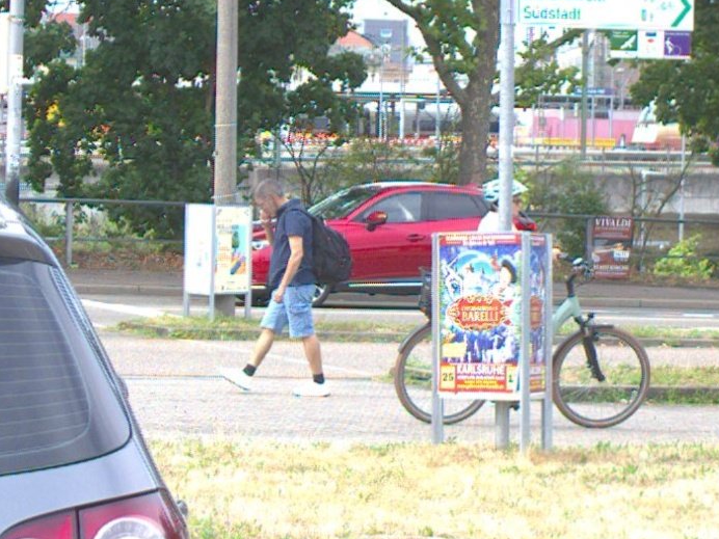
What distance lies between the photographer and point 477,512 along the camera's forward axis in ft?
51.4

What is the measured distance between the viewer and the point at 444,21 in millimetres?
48785

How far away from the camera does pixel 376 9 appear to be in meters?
48.1

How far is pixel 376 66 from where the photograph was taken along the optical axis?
4783 cm

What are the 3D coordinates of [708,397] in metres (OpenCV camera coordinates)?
(2.73, 1.00, 28.19)

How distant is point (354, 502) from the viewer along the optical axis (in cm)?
1599

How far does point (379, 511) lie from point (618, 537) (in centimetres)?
121

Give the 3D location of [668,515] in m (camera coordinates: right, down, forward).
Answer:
(1.36, 1.08, 15.79)

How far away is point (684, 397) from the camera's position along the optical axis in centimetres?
2812

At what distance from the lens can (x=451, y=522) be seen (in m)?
15.1

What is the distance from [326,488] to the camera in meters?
16.6

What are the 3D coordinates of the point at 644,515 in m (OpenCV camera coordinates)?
(1.26, 1.08, 15.86)

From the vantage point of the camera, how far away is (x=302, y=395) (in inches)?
1064
